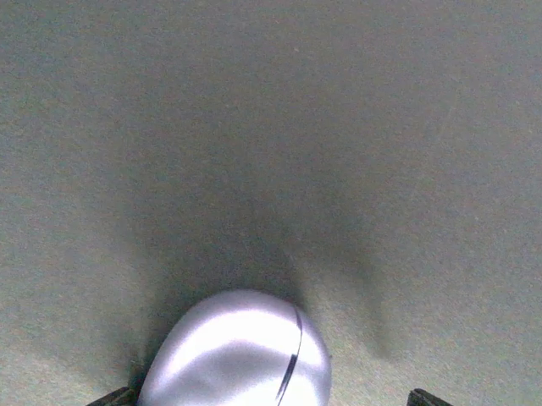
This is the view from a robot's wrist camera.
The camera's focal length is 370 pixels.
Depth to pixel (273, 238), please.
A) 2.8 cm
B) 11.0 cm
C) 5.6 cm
B
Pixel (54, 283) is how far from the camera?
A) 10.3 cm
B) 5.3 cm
A
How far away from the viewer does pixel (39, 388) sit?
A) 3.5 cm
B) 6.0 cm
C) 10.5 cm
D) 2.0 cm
C
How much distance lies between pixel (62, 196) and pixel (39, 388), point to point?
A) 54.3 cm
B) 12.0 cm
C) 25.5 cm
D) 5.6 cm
D
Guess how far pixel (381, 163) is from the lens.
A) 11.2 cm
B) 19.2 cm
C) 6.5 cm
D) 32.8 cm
A
